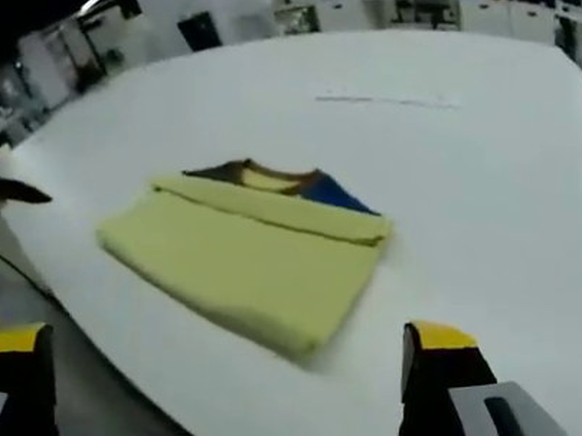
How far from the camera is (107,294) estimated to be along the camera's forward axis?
319mm

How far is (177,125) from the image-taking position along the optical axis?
0.651 meters

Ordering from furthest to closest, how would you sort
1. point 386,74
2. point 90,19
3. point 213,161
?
point 90,19
point 386,74
point 213,161

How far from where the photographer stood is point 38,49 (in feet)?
12.886

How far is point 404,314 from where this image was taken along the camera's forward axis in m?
0.246

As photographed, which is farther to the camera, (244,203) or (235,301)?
(244,203)

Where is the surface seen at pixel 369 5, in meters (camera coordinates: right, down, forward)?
(0.745, -1.699, 2.019)

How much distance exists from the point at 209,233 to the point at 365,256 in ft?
0.611

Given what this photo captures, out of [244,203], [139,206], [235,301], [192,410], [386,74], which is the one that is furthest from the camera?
[386,74]

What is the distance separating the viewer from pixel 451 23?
3228mm

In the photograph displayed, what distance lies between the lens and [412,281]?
26.7 centimetres

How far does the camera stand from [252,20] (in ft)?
8.844

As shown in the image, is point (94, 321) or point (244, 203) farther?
point (244, 203)

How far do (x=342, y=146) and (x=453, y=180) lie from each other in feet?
0.574

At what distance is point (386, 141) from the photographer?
0.430 m

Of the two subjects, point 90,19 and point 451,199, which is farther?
point 90,19

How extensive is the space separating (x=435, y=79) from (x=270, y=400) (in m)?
0.634

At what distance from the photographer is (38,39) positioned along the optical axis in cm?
383.0

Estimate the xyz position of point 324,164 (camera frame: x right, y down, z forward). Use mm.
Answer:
(48, -73, 420)

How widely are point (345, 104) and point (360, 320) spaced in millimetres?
419

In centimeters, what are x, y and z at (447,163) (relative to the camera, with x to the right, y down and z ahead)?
(21.2, -6.7, 36.7)

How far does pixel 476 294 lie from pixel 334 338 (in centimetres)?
13.7

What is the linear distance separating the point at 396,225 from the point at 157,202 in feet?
1.105
